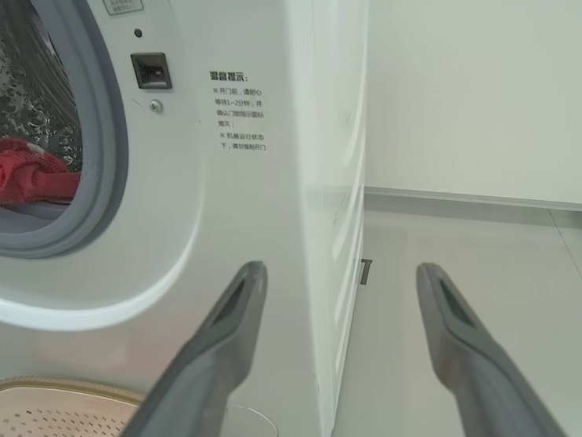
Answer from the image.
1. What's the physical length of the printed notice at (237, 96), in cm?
4.4 cm
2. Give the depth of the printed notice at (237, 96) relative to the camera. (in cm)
21.1 cm
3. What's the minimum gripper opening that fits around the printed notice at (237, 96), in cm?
3.0 cm
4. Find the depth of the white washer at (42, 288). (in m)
0.369 m
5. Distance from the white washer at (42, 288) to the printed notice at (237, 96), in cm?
30.3 cm
